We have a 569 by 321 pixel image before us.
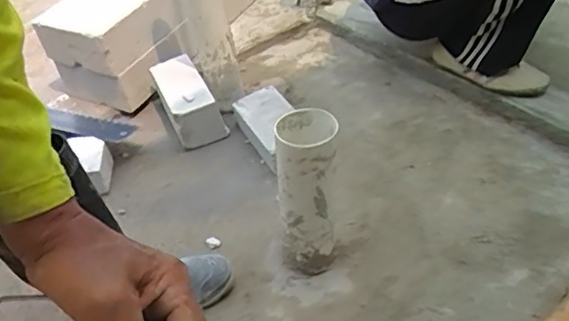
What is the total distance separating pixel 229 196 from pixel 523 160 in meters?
0.558

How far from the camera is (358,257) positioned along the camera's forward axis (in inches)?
37.78

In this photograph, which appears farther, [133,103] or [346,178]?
[133,103]

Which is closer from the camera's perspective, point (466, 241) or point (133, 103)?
point (466, 241)

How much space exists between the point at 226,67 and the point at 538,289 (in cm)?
75.8

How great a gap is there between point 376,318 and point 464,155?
16.43 inches

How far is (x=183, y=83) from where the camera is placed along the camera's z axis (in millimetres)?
1224

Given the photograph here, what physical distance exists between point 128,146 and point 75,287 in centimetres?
96.1

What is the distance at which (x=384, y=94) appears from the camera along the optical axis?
1309 millimetres

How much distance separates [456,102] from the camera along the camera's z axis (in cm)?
123.7

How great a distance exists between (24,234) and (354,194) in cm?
79.1

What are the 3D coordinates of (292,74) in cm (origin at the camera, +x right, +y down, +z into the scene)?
(2.0, -21.0, 140.5)

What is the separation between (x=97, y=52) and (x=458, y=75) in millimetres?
776

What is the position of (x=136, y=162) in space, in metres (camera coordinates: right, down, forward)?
(-0.311, 0.004, 1.202)

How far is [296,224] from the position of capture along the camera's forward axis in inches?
34.29

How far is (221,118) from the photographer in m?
1.237

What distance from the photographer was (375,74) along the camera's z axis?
1.368 metres

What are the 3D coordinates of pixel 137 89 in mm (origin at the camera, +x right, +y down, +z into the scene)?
(-347, -168, 1353)

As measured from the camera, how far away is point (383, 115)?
1.236 metres

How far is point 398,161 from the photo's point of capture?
114.0 cm

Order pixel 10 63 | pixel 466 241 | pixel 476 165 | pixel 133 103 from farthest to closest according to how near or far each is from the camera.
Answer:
pixel 133 103 > pixel 476 165 > pixel 466 241 > pixel 10 63

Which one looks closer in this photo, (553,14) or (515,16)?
(515,16)

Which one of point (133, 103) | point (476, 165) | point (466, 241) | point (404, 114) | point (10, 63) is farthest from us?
point (133, 103)
